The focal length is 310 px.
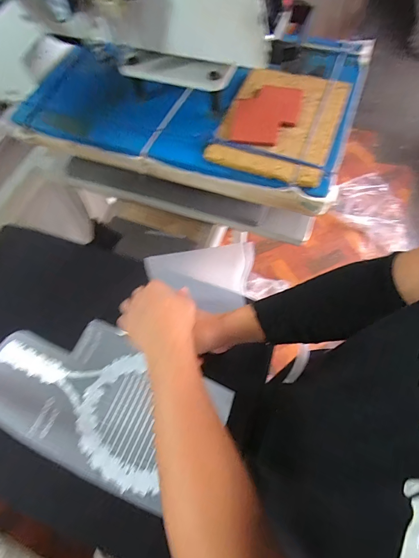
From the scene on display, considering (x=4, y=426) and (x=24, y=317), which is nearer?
(x=4, y=426)

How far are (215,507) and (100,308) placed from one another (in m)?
0.373

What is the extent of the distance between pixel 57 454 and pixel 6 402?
0.404 feet

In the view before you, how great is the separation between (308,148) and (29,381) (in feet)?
1.958

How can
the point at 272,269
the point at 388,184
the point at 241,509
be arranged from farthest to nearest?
the point at 388,184
the point at 272,269
the point at 241,509

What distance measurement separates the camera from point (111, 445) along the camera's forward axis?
456 mm

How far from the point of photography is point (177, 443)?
289mm

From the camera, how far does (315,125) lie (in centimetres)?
53.6

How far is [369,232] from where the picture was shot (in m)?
1.707

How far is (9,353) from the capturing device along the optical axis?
0.529m

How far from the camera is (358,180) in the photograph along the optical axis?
1.870 m

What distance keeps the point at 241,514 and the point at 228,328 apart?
8.35 inches

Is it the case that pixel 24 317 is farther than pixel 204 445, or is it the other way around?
pixel 24 317

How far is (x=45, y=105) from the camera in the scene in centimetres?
61.8

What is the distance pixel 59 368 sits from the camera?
0.514 m

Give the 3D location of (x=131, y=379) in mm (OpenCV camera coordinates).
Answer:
(-125, 162, 497)

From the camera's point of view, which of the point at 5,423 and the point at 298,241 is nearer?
the point at 5,423

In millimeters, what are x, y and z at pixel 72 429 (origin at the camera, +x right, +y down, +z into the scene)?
(-208, 230, 472)

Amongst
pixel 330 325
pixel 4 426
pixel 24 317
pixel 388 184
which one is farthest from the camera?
pixel 388 184

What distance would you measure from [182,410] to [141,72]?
1.795 feet

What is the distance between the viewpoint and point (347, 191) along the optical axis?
1.811m

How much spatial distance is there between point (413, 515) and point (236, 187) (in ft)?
1.516

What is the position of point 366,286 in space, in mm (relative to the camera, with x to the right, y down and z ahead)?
(197, 10, 389)
